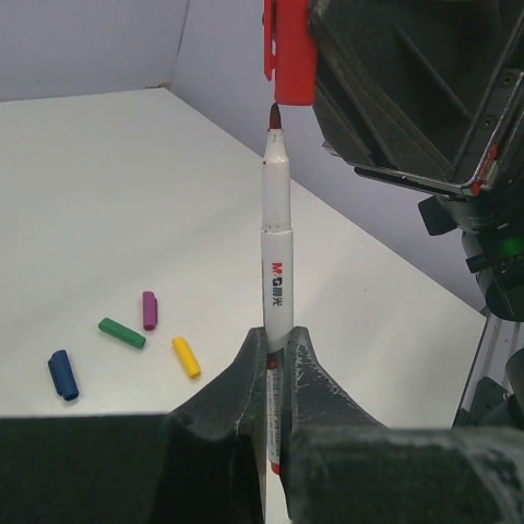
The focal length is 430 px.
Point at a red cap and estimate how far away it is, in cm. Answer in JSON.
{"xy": [295, 57], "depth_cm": 11.0}
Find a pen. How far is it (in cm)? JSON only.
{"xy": [275, 234], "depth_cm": 12.3}
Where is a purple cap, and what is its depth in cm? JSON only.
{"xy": [150, 305], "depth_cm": 41.1}
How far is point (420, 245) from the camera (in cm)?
71.5
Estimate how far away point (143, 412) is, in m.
0.341
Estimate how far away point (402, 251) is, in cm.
73.5
